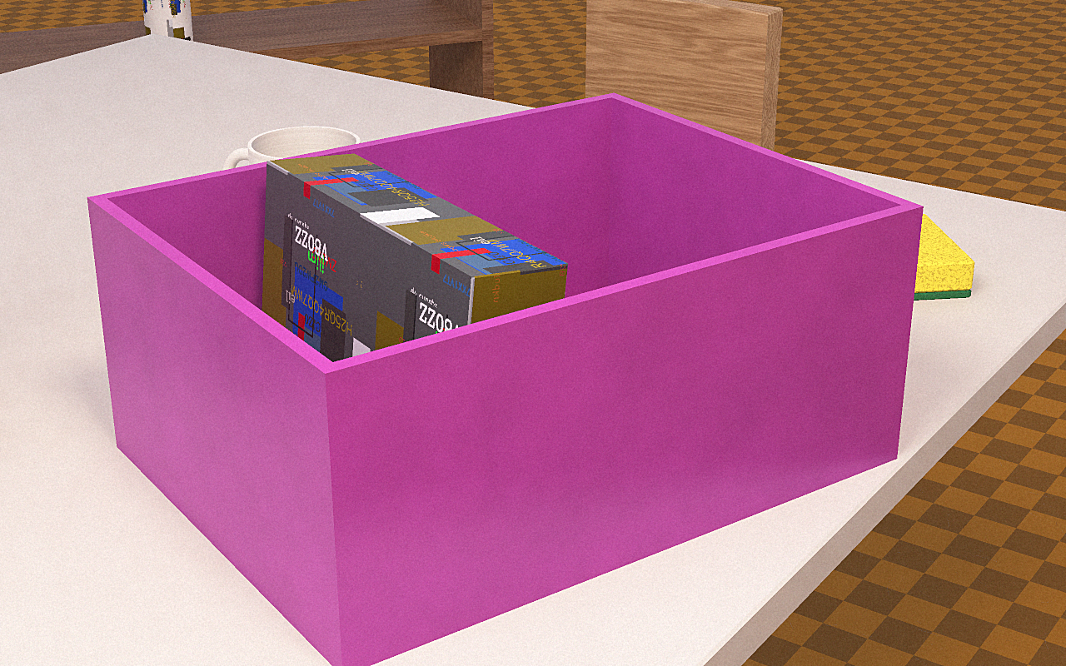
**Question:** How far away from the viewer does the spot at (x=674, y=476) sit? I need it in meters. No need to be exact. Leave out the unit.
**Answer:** 0.91

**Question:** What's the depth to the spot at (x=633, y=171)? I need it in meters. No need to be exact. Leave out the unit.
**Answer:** 1.17

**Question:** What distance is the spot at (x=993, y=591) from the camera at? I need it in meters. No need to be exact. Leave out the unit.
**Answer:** 2.07

